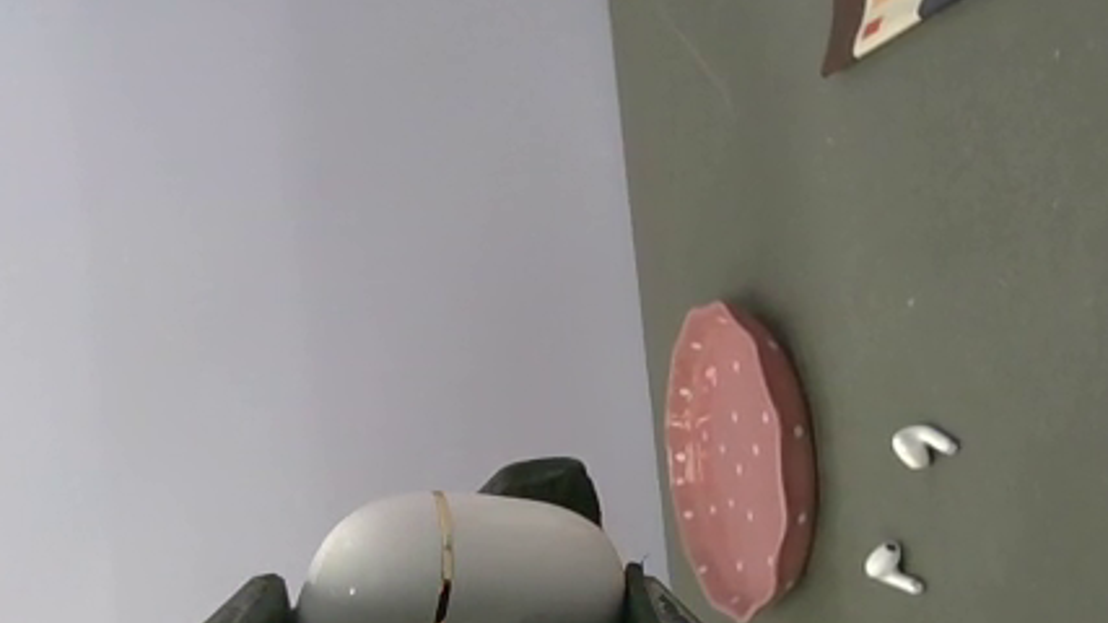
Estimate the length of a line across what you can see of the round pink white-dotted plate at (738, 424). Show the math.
Real span: about 18.3 cm
Edge pixels: (720, 306), (761, 609)
Span in the image = sqrt((761 - 720)^2 + (609 - 306)^2) = 306 px
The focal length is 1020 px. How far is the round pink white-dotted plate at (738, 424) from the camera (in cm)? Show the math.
Distance = focal length * real span / span in the image = 1020 * 18.3 / 306 = 61.0 cm
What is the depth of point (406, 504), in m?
0.134
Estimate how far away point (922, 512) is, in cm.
44.7
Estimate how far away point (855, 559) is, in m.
0.515
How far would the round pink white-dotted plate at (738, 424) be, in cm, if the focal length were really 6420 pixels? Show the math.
Distance = focal length * real span / span in the image = 6420 * 18.3 / 306 = 383.9 cm
